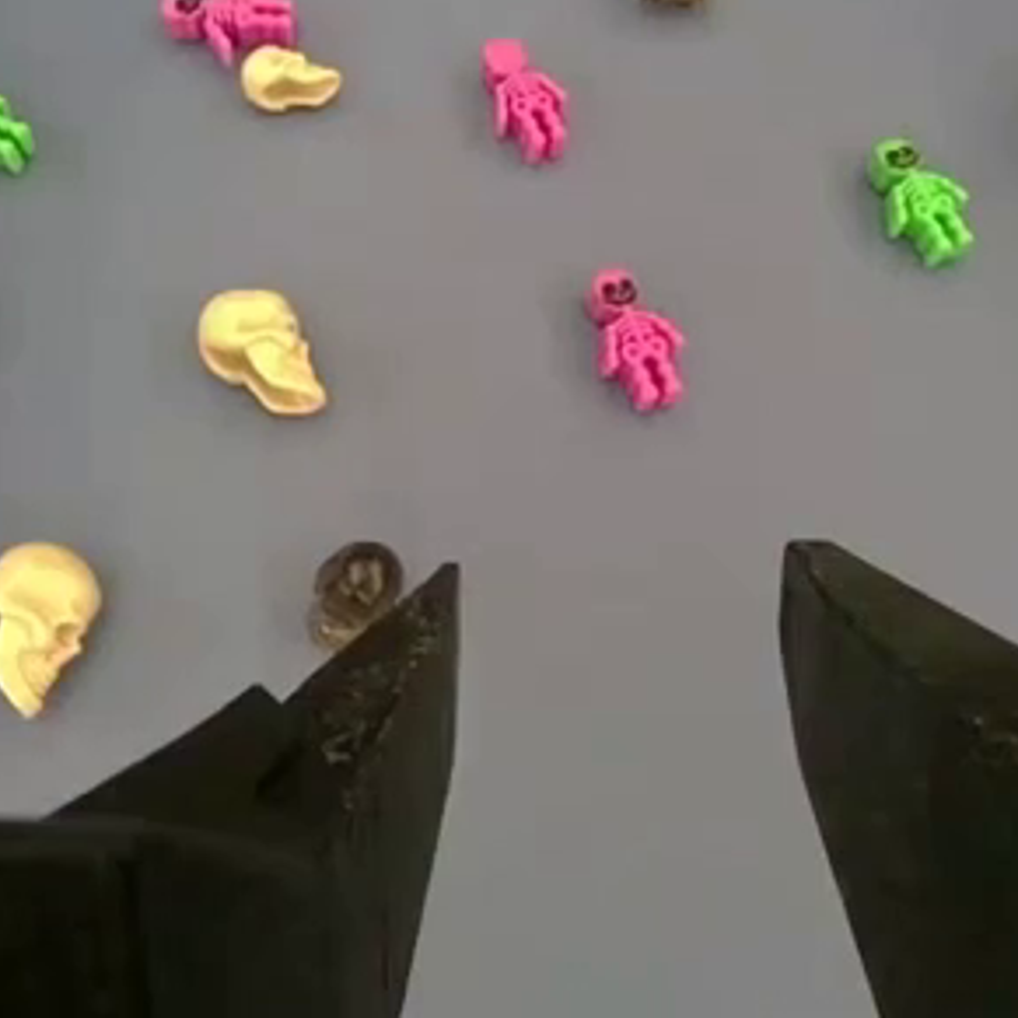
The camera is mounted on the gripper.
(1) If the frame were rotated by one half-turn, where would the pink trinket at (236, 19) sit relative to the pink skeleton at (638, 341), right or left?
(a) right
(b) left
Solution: (a) right
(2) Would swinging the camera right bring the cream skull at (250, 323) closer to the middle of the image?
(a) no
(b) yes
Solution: (a) no
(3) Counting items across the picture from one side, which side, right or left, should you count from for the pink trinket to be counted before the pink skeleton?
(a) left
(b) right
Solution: (a) left
